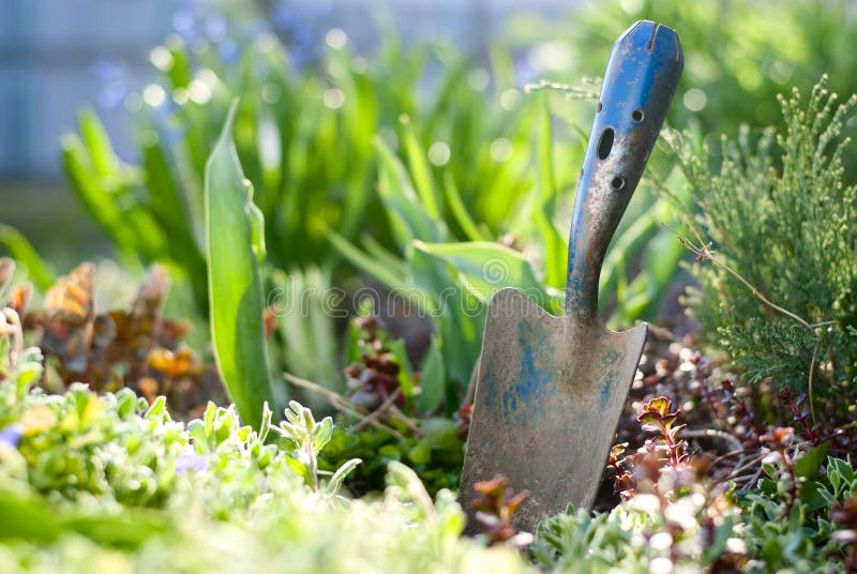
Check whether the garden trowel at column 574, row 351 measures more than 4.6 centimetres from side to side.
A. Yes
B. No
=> A. Yes
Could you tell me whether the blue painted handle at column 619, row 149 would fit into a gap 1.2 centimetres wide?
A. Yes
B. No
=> B. No
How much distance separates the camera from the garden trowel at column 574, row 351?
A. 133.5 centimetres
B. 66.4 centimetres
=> B. 66.4 centimetres
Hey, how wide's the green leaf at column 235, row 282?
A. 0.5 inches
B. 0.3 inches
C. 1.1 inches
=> C. 1.1 inches
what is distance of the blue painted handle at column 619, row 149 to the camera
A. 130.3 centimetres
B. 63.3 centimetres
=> B. 63.3 centimetres
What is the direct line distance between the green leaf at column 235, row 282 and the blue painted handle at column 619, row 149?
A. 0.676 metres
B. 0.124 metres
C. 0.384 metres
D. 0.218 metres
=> D. 0.218 metres
